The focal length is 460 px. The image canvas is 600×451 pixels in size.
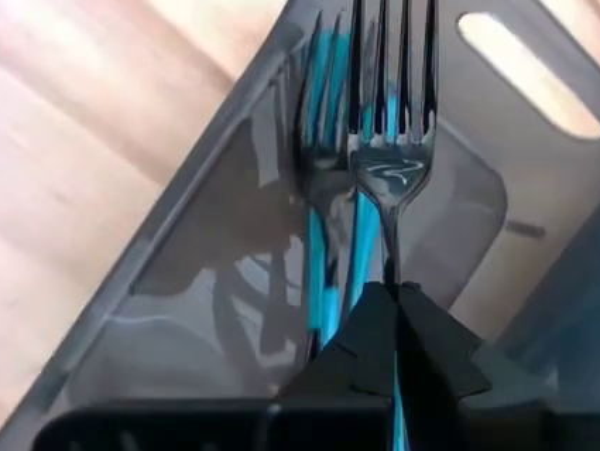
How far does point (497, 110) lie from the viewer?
19.1 cm

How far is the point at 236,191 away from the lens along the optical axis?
176 millimetres

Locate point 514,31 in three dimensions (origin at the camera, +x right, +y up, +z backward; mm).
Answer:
(92, 84, -186)

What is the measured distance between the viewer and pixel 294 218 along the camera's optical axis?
0.18 metres

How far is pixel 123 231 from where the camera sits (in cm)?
17.1

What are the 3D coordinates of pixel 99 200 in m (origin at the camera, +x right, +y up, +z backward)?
(-0.069, 0.009, -0.168)

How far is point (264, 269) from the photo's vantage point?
0.18 meters

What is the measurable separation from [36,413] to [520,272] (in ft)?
0.68

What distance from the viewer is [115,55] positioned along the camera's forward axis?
0.16 metres

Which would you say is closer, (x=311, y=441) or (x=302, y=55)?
(x=311, y=441)

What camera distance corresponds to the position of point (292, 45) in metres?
0.17

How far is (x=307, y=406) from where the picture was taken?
0.04 meters

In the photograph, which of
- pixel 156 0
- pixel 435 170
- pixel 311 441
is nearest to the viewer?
pixel 311 441

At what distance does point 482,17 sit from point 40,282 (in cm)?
19.7

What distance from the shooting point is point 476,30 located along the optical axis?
183 mm

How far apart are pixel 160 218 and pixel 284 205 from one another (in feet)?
0.15

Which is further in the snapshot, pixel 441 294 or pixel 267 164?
pixel 441 294

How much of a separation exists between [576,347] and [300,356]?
5.46 inches

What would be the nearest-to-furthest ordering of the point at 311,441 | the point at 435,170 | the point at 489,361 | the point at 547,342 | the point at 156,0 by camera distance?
the point at 311,441, the point at 489,361, the point at 156,0, the point at 435,170, the point at 547,342

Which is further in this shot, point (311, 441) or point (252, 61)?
point (252, 61)

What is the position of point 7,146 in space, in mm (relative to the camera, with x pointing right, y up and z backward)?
(-95, 26, -161)

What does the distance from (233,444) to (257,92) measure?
0.495ft

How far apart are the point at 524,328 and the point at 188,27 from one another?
194 mm
